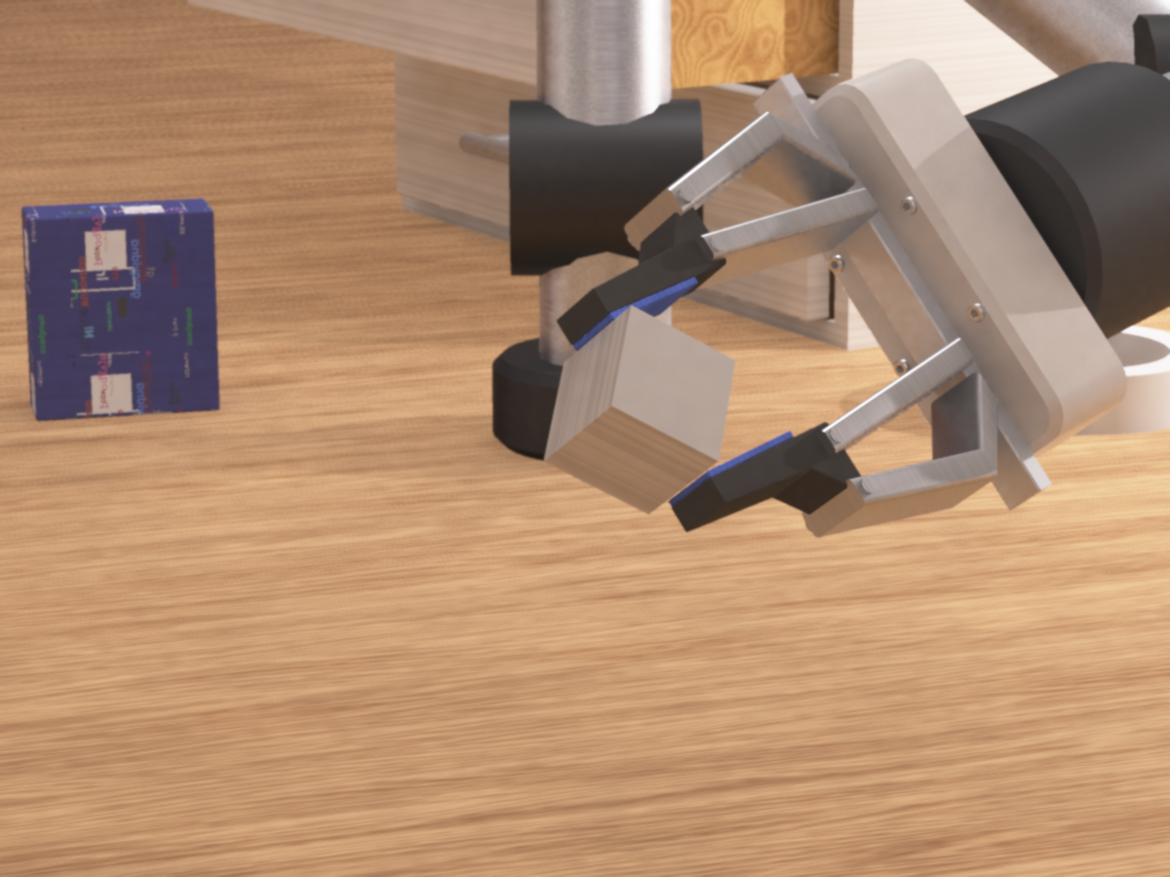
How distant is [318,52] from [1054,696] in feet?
5.02

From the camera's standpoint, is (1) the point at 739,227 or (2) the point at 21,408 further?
(2) the point at 21,408

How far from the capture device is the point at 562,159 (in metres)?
1.23

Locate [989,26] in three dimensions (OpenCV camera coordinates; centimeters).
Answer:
(18.1, -18.4, 144.4)

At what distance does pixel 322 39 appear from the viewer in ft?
8.20

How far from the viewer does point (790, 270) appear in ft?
4.76

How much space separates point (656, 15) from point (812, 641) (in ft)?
1.03

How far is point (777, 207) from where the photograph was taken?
4.767 feet

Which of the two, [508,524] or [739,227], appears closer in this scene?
[739,227]

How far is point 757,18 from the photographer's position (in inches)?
55.08

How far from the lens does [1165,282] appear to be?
0.91 metres

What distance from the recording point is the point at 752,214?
147.1 centimetres

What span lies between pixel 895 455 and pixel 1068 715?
1.011 feet

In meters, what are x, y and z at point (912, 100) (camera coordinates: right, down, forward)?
(0.089, -0.092, 0.877)

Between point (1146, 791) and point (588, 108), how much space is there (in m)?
0.43

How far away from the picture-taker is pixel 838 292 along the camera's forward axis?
1441 millimetres

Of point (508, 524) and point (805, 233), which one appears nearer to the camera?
point (805, 233)
